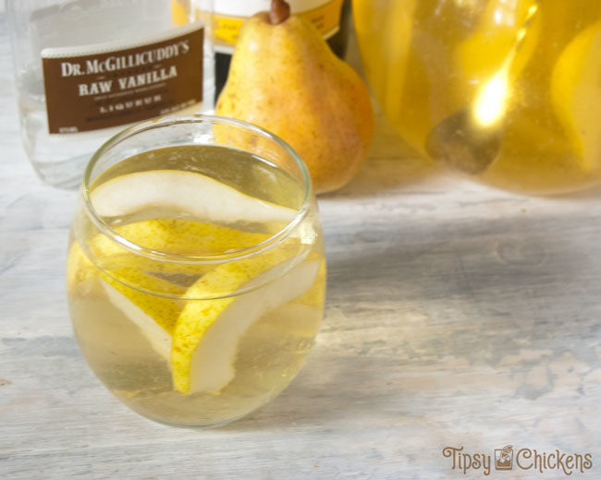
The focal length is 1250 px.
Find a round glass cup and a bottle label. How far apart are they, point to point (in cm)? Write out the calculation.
Round glass cup: at (197, 268), depth ≈ 40.2 cm
Bottle label: at (123, 79), depth ≈ 54.3 cm
Difference in the image plane ≈ 9.0 cm
Depth difference = 54.3 - 40.2 = 14.1 cm
Straight-line distance = sqrt(difference in the image plane^2 + depth difference^2) = sqrt(9.0^2 + 14.1^2) = 16.7 cm
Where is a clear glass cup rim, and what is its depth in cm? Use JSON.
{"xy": [187, 257], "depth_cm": 39.6}
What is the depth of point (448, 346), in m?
0.503
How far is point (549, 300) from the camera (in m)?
0.527
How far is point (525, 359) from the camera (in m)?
0.500
